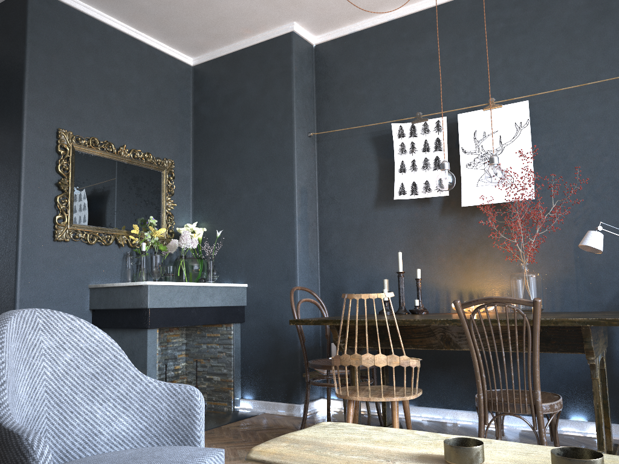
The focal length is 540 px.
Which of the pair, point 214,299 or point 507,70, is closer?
point 507,70

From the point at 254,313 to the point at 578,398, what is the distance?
7.55 feet

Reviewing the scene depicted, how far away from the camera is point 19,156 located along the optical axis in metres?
3.45

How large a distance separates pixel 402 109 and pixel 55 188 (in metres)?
2.51

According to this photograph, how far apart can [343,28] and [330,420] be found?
2984 millimetres

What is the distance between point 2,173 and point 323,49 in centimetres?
258

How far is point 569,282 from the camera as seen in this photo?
3.28m

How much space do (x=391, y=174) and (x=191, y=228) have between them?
173 centimetres

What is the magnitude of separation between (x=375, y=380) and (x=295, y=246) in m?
1.21

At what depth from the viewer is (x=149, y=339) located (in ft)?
11.4

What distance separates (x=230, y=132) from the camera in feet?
14.8

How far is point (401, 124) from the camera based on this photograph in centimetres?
386

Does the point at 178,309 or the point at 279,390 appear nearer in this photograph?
the point at 178,309

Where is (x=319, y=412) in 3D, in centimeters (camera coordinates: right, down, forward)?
(7, 128, 397)

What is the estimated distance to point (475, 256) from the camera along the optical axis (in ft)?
11.8

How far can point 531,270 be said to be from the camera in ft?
11.2

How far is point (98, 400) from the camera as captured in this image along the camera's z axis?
1.52 meters

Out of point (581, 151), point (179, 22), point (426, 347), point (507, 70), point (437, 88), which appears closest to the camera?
point (426, 347)

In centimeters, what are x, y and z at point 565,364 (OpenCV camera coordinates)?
(156, 75, 326)

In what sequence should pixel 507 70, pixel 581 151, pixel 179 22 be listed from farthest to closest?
pixel 179 22
pixel 507 70
pixel 581 151

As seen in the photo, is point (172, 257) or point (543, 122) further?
point (172, 257)

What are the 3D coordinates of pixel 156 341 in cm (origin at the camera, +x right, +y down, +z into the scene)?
(-101, 66, 352)

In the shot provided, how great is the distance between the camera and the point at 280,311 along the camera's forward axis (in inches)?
160
